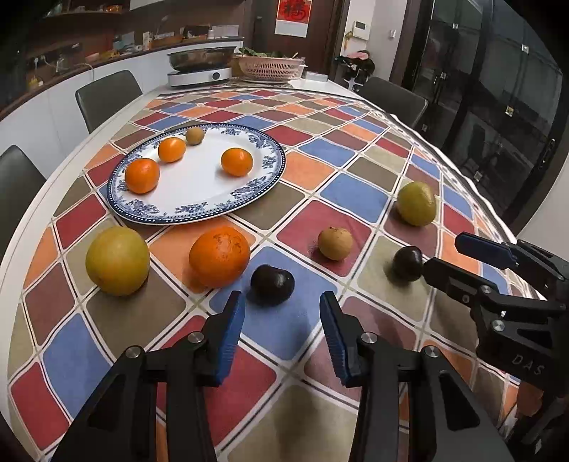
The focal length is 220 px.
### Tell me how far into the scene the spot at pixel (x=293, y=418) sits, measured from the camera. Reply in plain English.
The picture puts the spot at pixel (x=293, y=418) at a depth of 0.096 meters.

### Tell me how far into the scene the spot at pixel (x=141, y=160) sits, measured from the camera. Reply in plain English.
The picture puts the spot at pixel (x=141, y=160) at a depth of 0.182 meters.

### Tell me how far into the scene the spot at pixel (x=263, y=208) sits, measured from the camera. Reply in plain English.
The picture puts the spot at pixel (x=263, y=208) at a depth of 0.203 meters.

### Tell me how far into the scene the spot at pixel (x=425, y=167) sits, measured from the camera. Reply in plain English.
The picture puts the spot at pixel (x=425, y=167) at a depth of 0.334 meters.

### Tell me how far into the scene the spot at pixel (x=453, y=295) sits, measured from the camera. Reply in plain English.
The picture puts the spot at pixel (x=453, y=295) at a depth of 0.097 meters.

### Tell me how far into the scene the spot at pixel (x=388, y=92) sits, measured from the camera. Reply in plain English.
The picture puts the spot at pixel (x=388, y=92) at a depth of 0.638 meters.

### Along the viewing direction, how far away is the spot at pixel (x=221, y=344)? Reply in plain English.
From the lens, the spot at pixel (x=221, y=344) is about 0.071 meters away.

